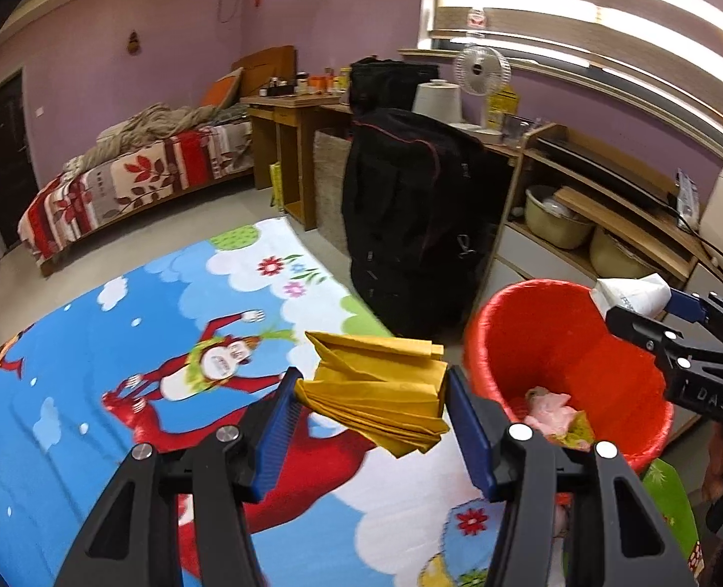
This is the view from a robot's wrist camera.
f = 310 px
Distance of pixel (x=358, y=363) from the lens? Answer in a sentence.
I'd say 110 mm.
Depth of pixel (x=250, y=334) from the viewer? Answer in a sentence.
It's roughly 315 mm from the lens.
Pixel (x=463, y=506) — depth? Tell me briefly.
Maybe 184 mm.
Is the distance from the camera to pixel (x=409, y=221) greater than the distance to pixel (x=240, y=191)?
No.
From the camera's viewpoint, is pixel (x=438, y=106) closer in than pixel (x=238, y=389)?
No.
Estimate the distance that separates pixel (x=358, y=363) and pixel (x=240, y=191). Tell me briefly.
About 2357 mm.
